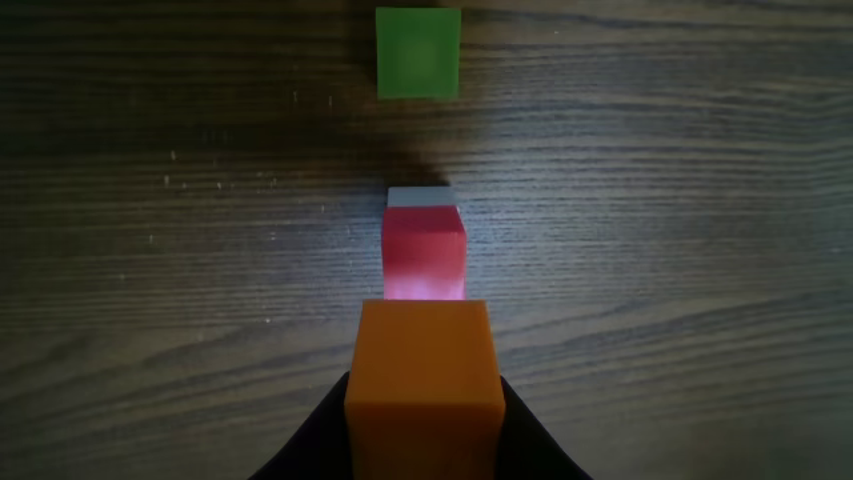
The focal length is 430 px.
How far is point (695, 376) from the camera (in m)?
0.220
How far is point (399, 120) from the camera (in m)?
0.165
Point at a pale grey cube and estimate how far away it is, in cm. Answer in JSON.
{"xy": [420, 198], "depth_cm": 16.5}
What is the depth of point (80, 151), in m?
0.164
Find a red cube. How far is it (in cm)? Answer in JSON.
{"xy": [425, 251], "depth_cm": 12.9}
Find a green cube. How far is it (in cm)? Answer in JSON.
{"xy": [416, 50], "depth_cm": 13.1}
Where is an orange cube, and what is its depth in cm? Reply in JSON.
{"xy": [425, 387], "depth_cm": 7.4}
